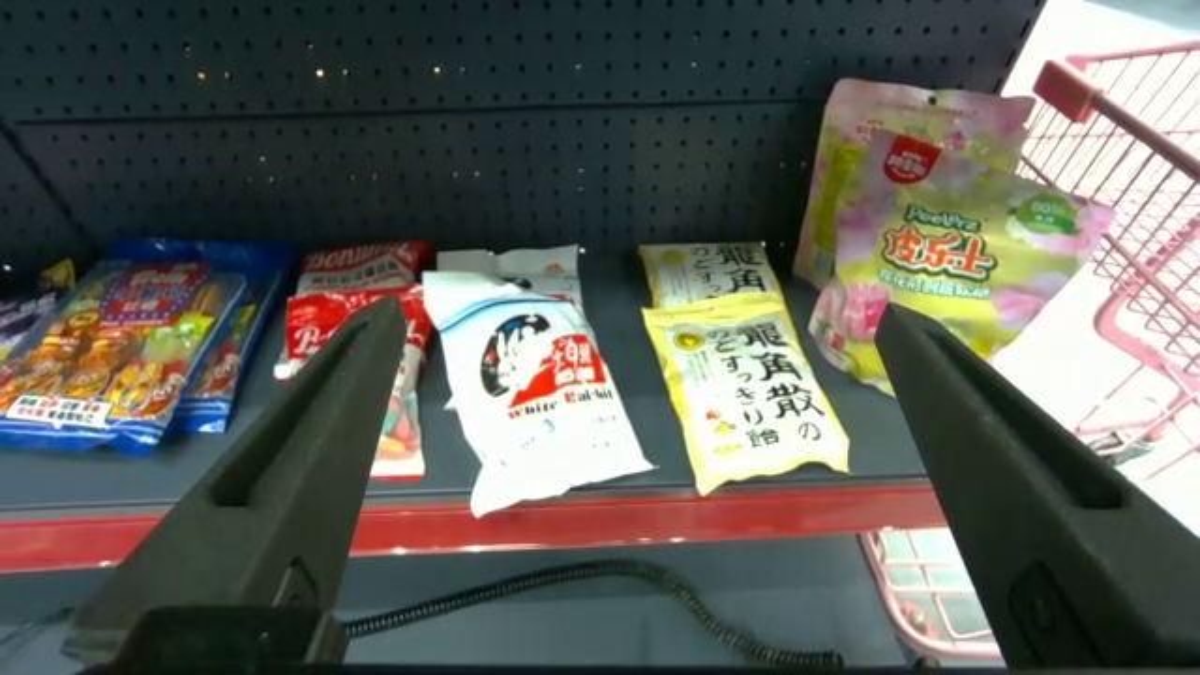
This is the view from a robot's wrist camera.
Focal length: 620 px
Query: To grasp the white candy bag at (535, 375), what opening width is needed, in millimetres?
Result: approx. 117 mm
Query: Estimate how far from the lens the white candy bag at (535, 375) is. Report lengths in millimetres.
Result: approx. 472 mm
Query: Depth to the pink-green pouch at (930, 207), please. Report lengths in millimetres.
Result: approx. 455 mm
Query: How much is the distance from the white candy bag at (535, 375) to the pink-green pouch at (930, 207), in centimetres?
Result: approx. 32.0 cm
